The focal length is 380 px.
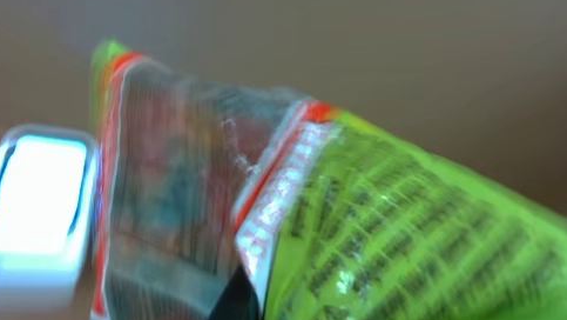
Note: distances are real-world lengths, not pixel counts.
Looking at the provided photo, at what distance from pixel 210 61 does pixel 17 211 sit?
0.225 m

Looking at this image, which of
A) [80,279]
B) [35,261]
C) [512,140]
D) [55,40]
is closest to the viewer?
[35,261]

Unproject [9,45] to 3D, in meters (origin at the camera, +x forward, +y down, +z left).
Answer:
(0.350, -0.110, 0.264)

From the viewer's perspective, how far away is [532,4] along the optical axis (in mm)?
367

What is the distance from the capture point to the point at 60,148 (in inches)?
14.78

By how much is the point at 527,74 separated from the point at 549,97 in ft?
0.190

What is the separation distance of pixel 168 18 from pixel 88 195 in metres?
0.188

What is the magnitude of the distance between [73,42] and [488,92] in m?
0.453

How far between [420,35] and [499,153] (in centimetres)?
25.0

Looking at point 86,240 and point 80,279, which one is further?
point 80,279

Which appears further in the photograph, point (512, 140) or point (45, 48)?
point (512, 140)

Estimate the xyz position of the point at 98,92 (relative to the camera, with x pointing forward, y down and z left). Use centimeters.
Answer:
(40.1, -7.3, 20.1)

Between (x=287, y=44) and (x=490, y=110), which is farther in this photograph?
(x=490, y=110)

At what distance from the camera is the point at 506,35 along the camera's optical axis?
0.391 metres

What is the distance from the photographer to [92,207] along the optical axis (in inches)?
14.42

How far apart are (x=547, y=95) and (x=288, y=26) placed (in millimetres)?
331

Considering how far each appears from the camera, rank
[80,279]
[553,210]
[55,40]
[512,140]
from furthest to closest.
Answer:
[553,210], [512,140], [80,279], [55,40]

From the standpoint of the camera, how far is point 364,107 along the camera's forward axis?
1.471 feet

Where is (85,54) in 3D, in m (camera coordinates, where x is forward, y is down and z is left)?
(0.365, -0.104, 0.197)

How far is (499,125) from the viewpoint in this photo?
49.2 centimetres

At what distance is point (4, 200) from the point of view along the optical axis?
33.1cm

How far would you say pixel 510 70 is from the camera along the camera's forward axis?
1.394 feet

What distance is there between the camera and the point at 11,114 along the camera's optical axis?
0.415 meters
